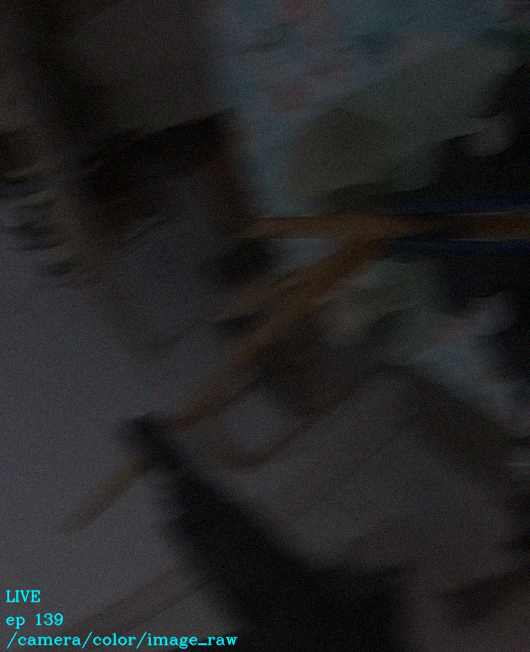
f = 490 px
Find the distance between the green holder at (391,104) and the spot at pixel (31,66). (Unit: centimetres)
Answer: 179.0
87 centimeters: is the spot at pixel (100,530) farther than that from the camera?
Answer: yes
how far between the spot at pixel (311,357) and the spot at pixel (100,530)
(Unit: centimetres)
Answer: 106.7
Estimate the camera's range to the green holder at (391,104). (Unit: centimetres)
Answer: 19.4
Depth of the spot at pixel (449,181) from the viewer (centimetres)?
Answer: 8.6
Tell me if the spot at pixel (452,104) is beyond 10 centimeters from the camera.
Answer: yes
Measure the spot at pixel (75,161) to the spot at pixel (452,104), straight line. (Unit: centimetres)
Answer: 212.4
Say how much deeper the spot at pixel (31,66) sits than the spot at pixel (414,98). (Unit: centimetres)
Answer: 127.3
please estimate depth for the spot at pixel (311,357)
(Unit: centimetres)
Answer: 193.5
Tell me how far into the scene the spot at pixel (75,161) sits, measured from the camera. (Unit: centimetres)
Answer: 198.7
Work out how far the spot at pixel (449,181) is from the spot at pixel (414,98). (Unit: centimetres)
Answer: 13.5
